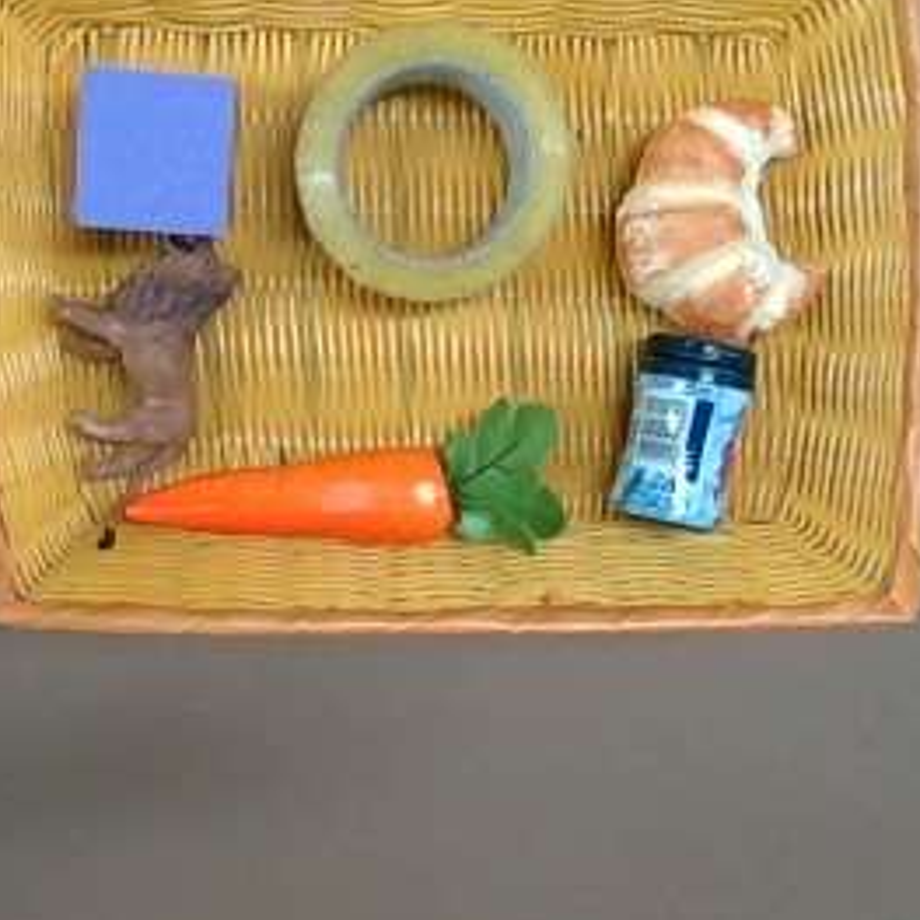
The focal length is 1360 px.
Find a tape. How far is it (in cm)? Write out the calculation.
Position in the image: (442, 50)
Edges: (433, 22), (433, 299)
Apparent size = 299 - 22 = 277 px
True size: about 11.1 cm
Depth = focal length * true size / apparent size = 1360 * 11.1 / 277 = 54.5 cm
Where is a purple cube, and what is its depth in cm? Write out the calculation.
Position in the image: (155, 152)
Edges: (147, 232), (160, 72)
Apparent size = sqrt((160 - 147)^2 + (232 - 72)^2) = 161 px
True size: about 6.1 cm
Depth = focal length * true size / apparent size = 1360 * 6.1 / 161 = 51.5 cm
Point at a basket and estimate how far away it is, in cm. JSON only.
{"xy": [652, 12], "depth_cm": 56.9}
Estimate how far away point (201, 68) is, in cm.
58.1
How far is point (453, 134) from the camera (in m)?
0.590
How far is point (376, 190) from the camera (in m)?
0.594
